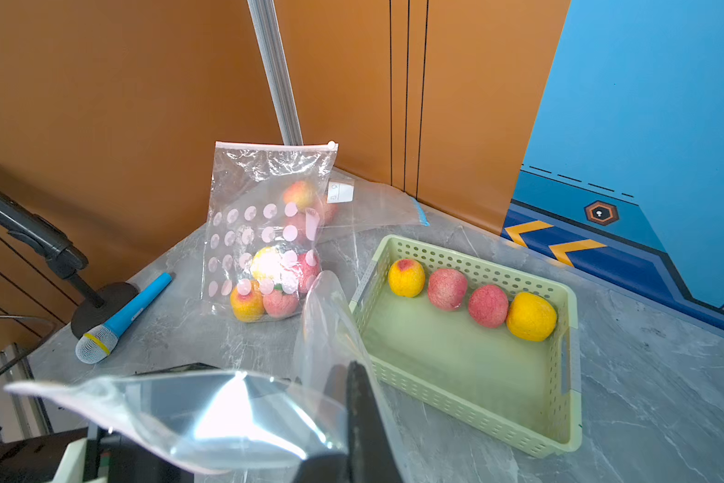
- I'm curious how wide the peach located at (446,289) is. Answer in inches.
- 2.3 in, roughly.
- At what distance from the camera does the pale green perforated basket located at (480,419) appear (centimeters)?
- The camera is 38.3 cm from the pale green perforated basket located at (480,419).
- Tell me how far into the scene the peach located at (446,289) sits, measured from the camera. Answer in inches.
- Roughly 19.6 in.
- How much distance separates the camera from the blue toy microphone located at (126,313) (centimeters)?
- I'd say 56.4 cm.
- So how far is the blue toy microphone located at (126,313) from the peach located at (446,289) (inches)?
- Around 22.4 in.
